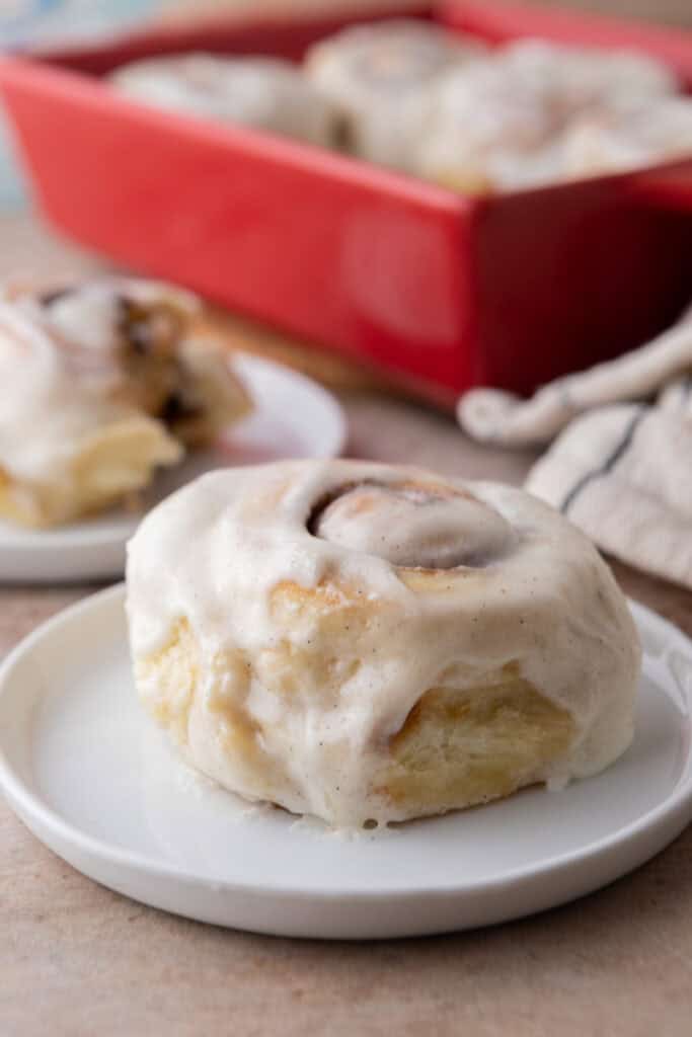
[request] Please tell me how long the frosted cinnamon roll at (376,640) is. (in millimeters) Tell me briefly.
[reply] Maybe 98 mm.
